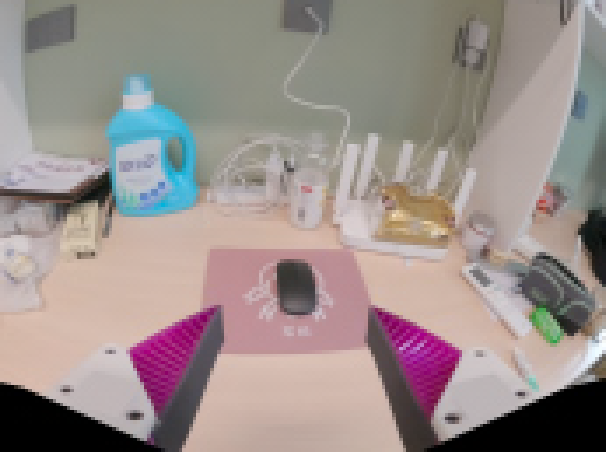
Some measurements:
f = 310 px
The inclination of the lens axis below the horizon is 37 degrees.
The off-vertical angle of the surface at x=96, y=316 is 90 degrees.
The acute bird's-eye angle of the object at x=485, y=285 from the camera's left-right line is 66 degrees.
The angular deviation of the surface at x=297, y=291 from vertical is 83 degrees.
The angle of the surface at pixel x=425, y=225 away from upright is 34 degrees.
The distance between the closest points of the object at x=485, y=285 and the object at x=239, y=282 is 8 in.
